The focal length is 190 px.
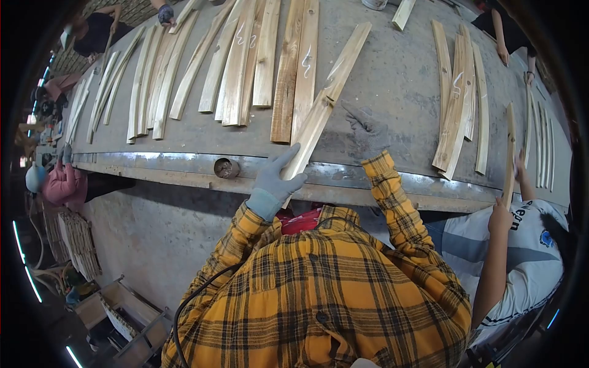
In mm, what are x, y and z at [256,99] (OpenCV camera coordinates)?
(-107, -226, 454)

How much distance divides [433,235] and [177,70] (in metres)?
1.19

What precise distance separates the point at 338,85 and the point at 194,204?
1457 mm

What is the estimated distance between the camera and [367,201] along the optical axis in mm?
481

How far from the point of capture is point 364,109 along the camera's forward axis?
13.29 inches

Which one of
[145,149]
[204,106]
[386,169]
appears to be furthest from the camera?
[145,149]

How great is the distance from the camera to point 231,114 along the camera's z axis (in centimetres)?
45.3

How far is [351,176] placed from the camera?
476mm

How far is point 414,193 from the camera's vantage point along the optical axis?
461mm

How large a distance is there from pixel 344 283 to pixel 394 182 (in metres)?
0.23

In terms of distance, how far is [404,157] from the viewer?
1.503ft

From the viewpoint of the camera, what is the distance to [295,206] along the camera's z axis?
1.32 m

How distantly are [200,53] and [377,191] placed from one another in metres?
0.70

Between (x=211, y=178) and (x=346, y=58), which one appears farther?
(x=211, y=178)

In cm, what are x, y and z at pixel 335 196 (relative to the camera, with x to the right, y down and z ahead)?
(10.1, 3.1, 48.6)

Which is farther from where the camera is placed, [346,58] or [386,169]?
[346,58]

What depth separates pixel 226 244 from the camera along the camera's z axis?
0.32 meters

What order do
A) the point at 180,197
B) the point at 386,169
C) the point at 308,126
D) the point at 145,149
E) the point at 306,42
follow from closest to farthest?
the point at 386,169 < the point at 308,126 < the point at 306,42 < the point at 145,149 < the point at 180,197

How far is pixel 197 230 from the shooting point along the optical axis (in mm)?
1437

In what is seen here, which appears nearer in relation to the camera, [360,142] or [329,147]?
[360,142]

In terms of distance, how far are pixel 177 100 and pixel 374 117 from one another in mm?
601

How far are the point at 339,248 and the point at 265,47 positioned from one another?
1.782 ft

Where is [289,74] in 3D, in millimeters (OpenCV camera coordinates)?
(-19, -299, 447)
